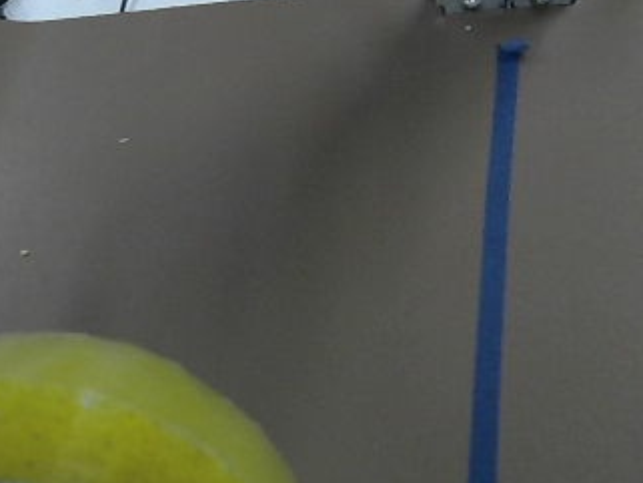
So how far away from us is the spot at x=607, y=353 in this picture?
Approximately 0.367 metres
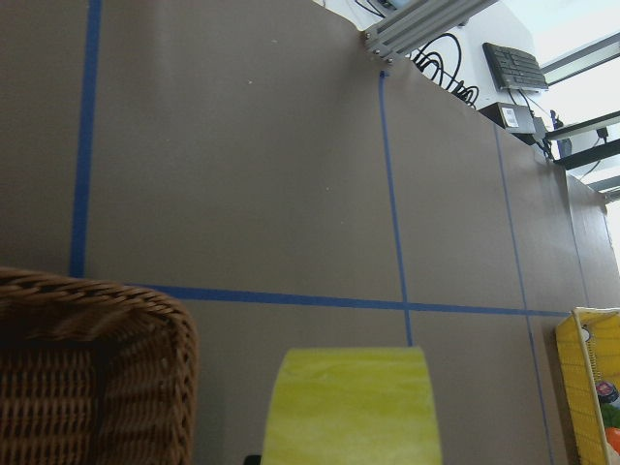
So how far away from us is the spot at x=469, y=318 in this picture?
Approximately 0.697 metres
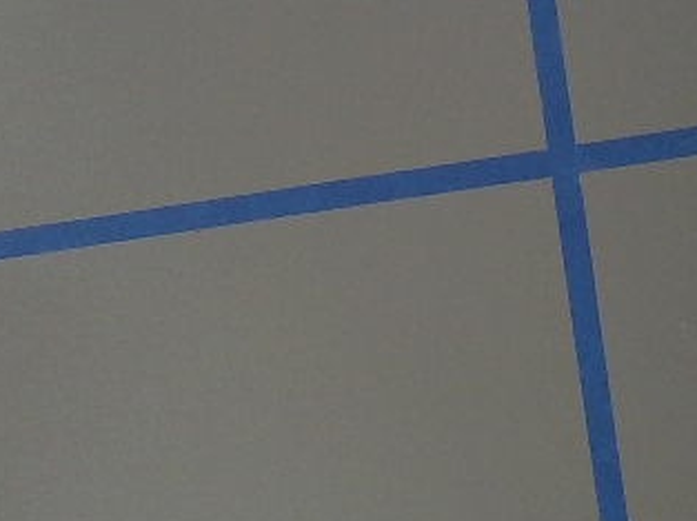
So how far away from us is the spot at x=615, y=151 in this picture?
Approximately 0.360 metres
